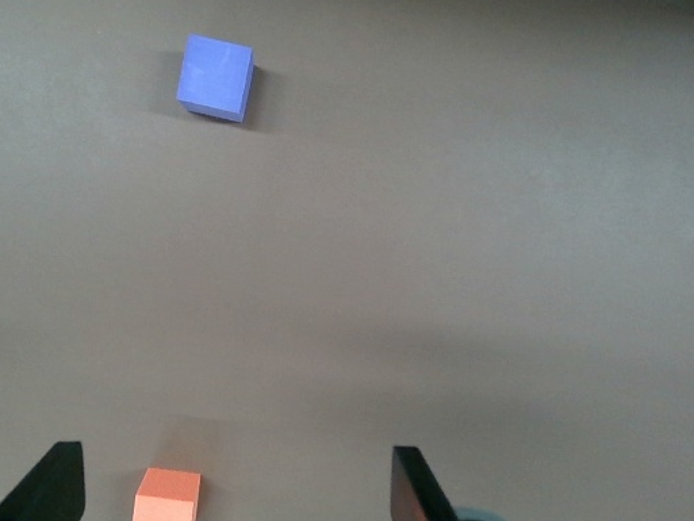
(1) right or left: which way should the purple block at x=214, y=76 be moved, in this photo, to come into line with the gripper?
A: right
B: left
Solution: A: right
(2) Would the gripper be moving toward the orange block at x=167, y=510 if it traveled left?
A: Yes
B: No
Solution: A: Yes
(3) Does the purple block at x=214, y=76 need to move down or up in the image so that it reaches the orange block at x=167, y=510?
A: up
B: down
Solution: B: down
